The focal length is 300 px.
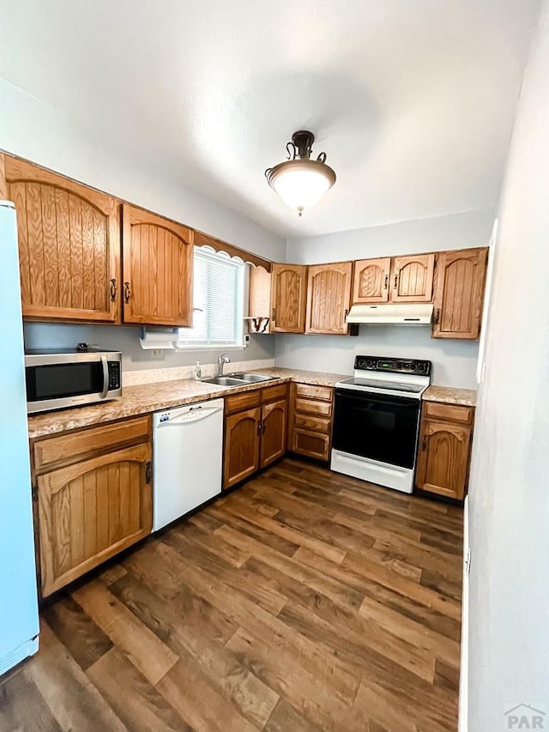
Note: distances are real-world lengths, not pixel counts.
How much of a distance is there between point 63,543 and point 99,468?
380mm

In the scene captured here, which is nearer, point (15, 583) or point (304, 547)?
point (15, 583)

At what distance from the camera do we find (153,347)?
8.02 ft

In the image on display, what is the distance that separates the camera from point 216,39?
4.10ft

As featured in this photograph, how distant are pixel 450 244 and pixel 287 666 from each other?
3.42 metres

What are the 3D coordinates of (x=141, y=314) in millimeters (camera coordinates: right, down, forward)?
(-936, -361, 2090)

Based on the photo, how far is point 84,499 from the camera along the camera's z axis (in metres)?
1.61

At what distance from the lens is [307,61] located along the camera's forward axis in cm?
133

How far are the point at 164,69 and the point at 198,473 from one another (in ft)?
7.84

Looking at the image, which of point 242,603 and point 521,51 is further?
point 242,603

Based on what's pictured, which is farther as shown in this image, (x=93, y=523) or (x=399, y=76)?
(x=93, y=523)

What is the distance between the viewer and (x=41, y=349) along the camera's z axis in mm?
1814

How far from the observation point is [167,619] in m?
1.49

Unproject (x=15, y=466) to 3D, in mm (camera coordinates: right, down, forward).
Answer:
(-1042, 403, 1195)

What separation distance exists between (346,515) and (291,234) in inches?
123

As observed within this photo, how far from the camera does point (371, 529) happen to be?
2238 millimetres

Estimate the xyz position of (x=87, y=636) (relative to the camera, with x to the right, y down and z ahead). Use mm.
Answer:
(-871, 1262, 1391)

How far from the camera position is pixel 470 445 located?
247 cm

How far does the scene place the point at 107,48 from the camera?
4.32 ft

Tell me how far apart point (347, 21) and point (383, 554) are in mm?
2757

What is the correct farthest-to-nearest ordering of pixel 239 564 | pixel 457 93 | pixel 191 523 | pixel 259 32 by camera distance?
pixel 191 523, pixel 239 564, pixel 457 93, pixel 259 32

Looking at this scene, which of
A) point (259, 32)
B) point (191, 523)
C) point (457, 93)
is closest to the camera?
point (259, 32)

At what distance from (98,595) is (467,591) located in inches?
75.2
